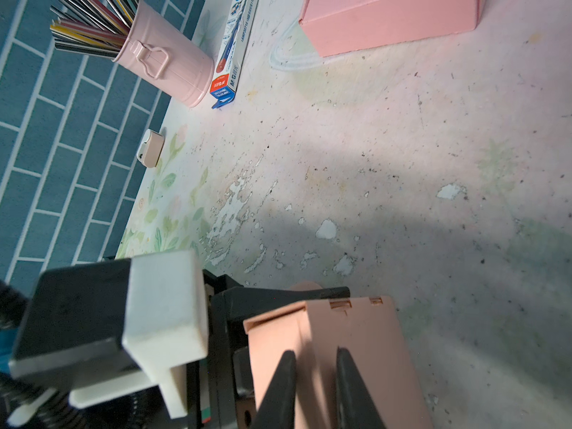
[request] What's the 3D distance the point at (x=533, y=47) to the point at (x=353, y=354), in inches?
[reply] Best guess: 8.4 in.
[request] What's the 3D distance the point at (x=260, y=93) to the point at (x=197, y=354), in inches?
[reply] Best guess: 12.5 in.
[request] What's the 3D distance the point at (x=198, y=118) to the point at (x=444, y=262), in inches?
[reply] Best guess: 16.9 in.
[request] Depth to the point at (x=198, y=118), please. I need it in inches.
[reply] Close to 17.5 in.
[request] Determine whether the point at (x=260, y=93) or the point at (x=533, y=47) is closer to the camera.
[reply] The point at (x=533, y=47), it seems.
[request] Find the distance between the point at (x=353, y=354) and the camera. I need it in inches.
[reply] About 4.1 in from the camera.
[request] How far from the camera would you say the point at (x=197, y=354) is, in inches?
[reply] That's 3.5 in.
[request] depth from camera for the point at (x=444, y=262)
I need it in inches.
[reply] The point at (x=444, y=262) sits about 5.9 in away.
